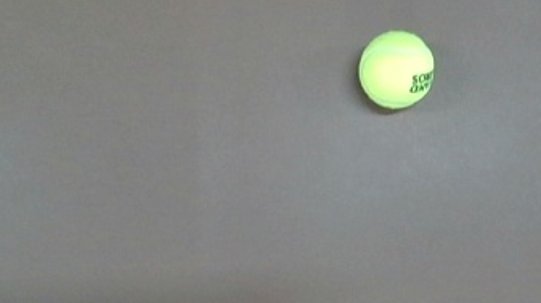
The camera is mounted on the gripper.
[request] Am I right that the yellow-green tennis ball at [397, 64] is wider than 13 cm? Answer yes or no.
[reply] No
